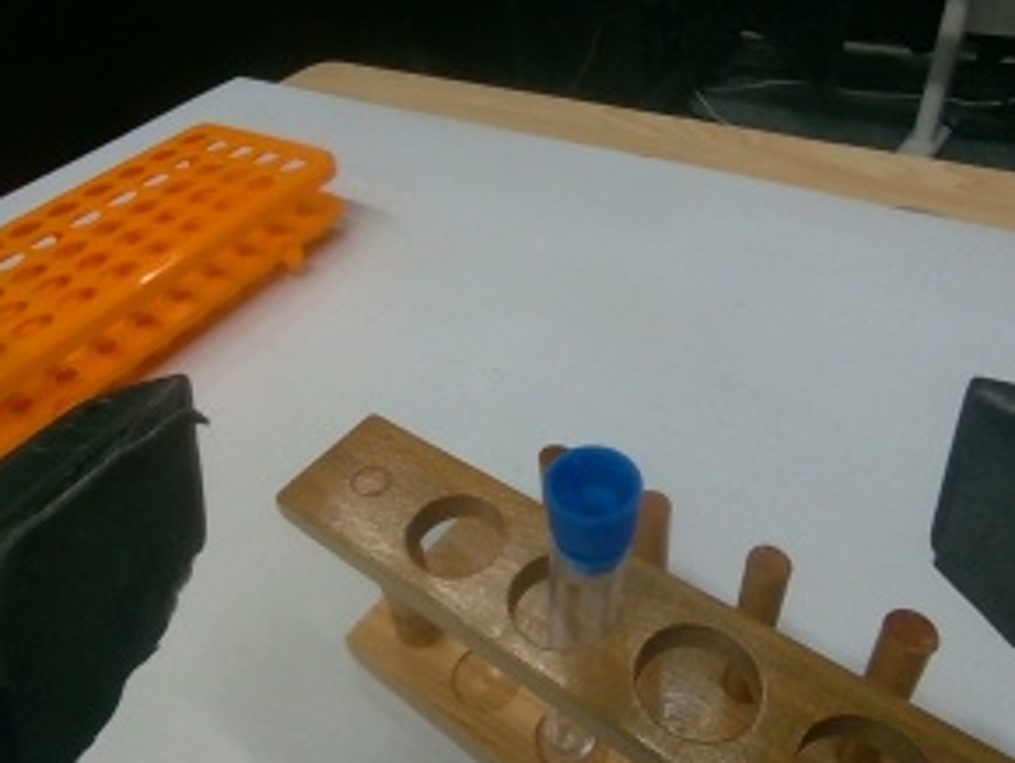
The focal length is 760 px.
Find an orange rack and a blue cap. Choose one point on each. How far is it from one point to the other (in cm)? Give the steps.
Orange rack: pixel (64, 302), depth ≈ 34.3 cm
Blue cap: pixel (589, 484), depth ≈ 13.3 cm
Gap across the image ≈ 21.5 cm
Depth gap = 34.3 - 13.3 = 21.0 cm
Straight-line distance = √(gap across the image² + depth gap²) = √(21.5² + 21.0²) = 30.1 cm
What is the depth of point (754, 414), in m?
0.30
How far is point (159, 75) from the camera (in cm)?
124.3
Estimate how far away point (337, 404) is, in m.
0.34
